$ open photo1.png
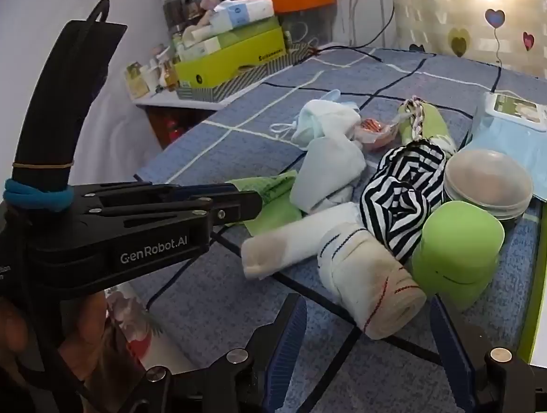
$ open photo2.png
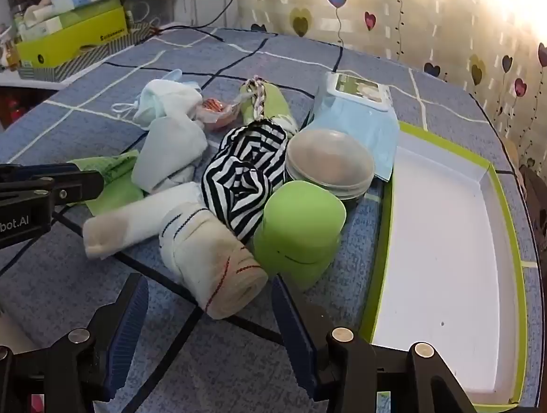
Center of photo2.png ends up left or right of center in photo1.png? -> Right
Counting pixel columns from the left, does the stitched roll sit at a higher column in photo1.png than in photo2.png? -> Yes
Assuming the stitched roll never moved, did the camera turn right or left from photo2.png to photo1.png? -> Left
